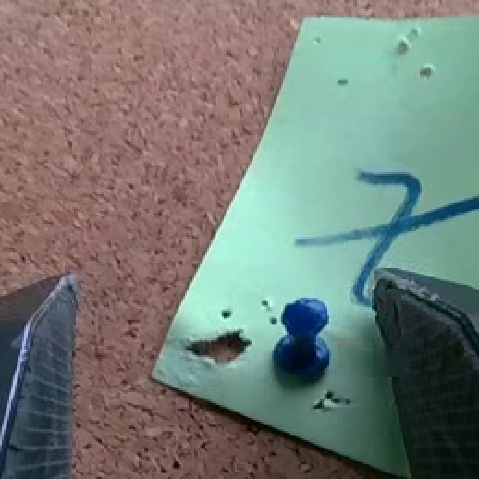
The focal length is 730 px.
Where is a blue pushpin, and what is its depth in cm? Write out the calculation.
Location: (302, 352)
Endpoints: (302, 298), (302, 380)
Apparent size = 380 - 298 = 82 px
Actual size ≈ 1.2 cm
Depth = focal length * actual size / apparent size = 730 * 1.2 / 82 = 10.7 cm
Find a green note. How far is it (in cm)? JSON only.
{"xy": [420, 147], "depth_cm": 12.2}
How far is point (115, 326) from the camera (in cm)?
11.3
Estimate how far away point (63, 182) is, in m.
0.129
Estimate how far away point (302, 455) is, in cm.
9.9
